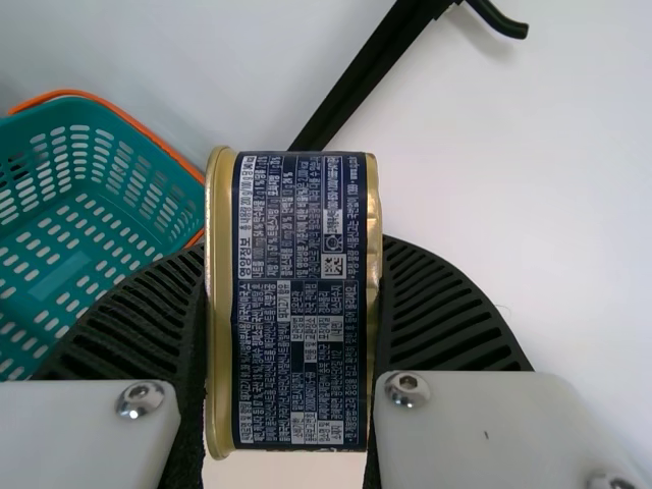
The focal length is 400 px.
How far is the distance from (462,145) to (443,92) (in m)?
0.075

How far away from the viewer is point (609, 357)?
25.32 inches

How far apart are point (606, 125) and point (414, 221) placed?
0.908ft

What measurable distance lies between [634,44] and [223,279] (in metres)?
0.474

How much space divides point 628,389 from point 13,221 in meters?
1.029

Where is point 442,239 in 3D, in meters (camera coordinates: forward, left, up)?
(0.631, -0.185, -0.003)

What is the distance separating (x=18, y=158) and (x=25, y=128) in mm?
45

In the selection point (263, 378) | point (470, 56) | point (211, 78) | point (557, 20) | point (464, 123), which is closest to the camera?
point (263, 378)

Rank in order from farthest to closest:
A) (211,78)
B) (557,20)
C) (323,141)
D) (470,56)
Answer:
(211,78), (323,141), (470,56), (557,20)

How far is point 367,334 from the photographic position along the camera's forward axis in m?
0.104

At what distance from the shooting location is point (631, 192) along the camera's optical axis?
1.547ft

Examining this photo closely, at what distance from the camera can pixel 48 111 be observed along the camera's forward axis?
20.70 inches

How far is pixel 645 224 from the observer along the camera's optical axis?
1.603 feet

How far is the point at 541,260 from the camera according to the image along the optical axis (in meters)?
0.584

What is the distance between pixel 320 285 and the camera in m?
0.104

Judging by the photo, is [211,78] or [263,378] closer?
[263,378]

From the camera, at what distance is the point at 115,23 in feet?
2.022

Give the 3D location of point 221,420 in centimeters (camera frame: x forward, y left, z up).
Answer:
(10.3, 2.7, -4.7)

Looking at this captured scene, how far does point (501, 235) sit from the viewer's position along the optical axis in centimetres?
58.5

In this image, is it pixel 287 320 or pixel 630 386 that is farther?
pixel 630 386

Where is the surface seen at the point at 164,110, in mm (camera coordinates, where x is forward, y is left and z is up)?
(694, 284, 224)

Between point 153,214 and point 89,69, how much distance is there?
0.938 feet

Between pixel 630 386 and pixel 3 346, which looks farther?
pixel 630 386
